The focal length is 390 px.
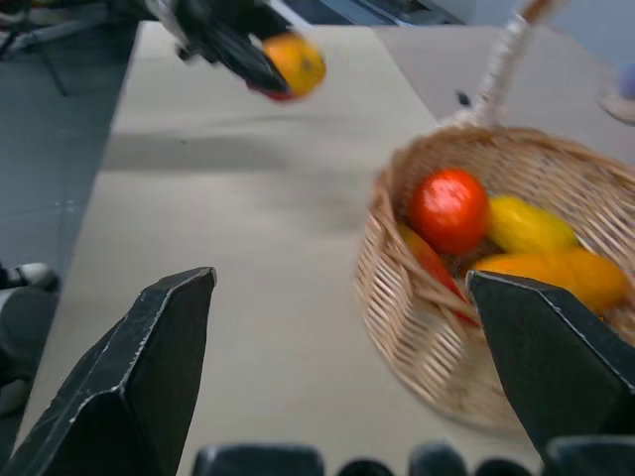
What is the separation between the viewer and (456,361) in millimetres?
215

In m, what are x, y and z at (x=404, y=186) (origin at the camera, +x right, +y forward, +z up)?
(0.069, 0.296, 0.039)

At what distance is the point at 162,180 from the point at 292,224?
13.9cm

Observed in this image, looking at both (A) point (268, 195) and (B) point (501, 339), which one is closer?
(B) point (501, 339)

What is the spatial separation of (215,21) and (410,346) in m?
0.262

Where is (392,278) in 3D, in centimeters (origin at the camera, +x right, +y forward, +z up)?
(4.6, 22.9, -2.4)

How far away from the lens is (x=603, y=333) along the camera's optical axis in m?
0.066

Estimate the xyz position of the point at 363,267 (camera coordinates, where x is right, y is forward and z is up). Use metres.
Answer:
(0.036, 0.278, -0.021)

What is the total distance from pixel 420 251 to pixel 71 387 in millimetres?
241

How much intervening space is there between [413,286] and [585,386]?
0.149 meters

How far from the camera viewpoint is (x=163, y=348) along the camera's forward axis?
68mm

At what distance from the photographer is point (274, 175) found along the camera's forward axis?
39.8cm

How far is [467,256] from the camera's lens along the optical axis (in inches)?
12.69

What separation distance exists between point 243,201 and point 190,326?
297mm

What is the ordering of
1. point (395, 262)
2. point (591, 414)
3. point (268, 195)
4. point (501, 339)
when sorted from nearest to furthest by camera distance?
point (591, 414), point (501, 339), point (395, 262), point (268, 195)

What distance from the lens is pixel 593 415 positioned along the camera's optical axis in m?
0.063

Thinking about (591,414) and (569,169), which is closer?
(591,414)

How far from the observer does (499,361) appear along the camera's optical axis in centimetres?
8.9

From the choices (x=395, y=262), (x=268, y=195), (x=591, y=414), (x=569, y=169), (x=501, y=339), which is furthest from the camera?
(x=268, y=195)

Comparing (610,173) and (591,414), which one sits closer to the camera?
(591,414)

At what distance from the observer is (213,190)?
377mm

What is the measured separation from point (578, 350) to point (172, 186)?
1.200ft

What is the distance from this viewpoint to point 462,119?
304 mm
